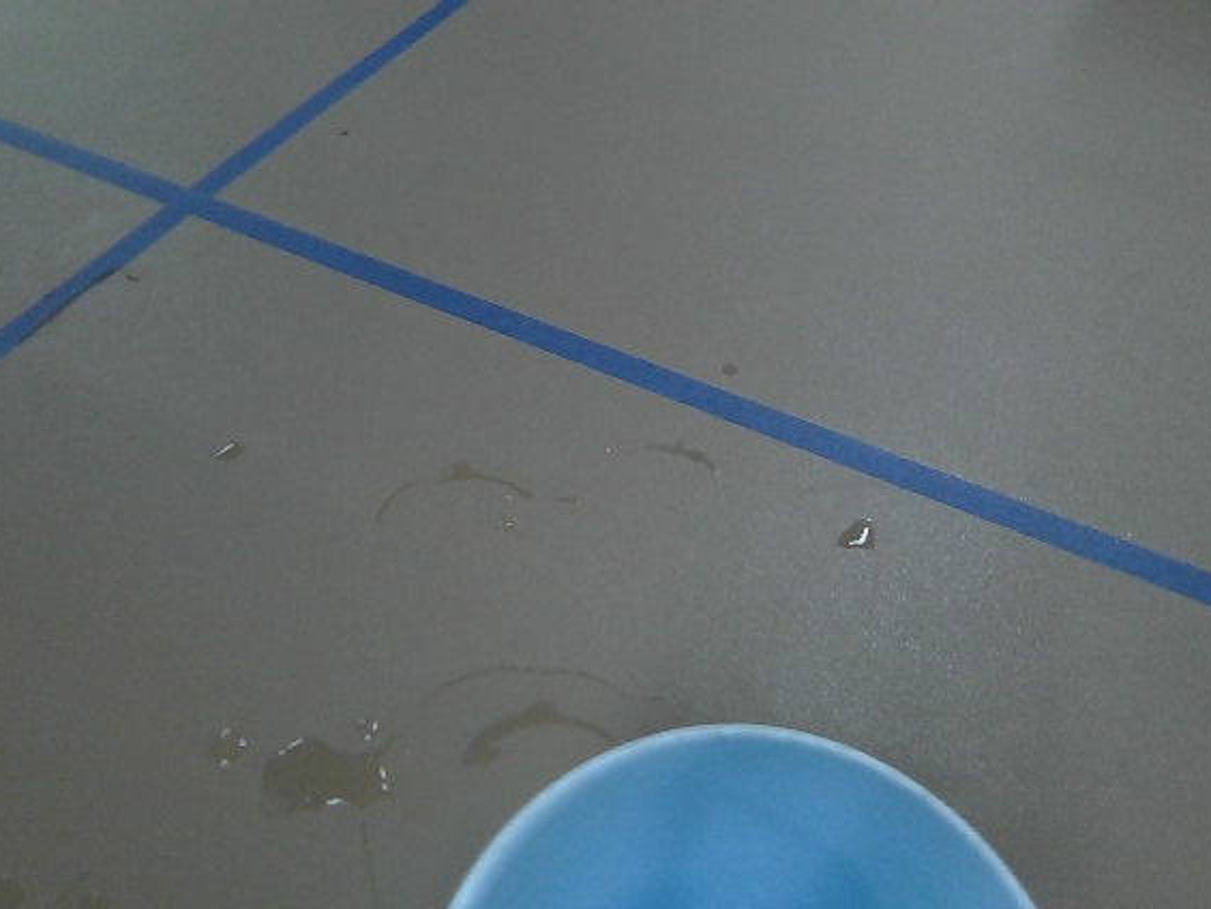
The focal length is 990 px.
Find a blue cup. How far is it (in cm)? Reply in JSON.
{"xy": [716, 877], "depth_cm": 16.3}
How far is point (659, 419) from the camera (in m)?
0.276
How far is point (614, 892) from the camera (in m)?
0.160
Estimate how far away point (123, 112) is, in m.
0.358
